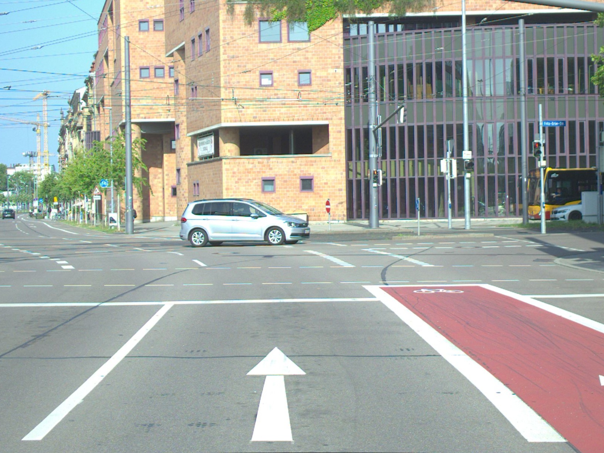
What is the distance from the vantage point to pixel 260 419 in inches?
351

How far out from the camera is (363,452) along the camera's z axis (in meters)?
7.75

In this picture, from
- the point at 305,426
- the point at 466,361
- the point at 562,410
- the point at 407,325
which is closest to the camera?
the point at 305,426

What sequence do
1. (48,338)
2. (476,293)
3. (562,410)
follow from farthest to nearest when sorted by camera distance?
(476,293)
(48,338)
(562,410)

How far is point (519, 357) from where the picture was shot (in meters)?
12.2

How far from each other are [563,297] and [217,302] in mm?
5108

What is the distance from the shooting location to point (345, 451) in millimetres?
7824

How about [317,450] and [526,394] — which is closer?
[317,450]

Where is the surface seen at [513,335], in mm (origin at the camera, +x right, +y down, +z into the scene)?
(2299, 1178, 14048)

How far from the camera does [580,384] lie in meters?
10.5

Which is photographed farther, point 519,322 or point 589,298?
point 589,298

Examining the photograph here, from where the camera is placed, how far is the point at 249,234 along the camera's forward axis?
1729 inches

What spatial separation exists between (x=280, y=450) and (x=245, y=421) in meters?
1.01

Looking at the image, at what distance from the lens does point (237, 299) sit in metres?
19.4

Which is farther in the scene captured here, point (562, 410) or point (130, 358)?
point (130, 358)

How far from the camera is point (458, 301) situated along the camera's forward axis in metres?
18.6

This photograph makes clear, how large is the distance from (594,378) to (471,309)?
6.38 meters

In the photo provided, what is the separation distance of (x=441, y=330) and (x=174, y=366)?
13.2ft

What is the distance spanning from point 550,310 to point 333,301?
3351mm

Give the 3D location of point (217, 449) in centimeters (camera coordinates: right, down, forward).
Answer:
(-51, 134, 785)

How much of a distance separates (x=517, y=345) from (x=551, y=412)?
4.14 meters

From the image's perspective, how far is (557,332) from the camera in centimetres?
1437

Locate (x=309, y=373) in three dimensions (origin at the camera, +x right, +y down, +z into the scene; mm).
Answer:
(66, 1255, 11134)
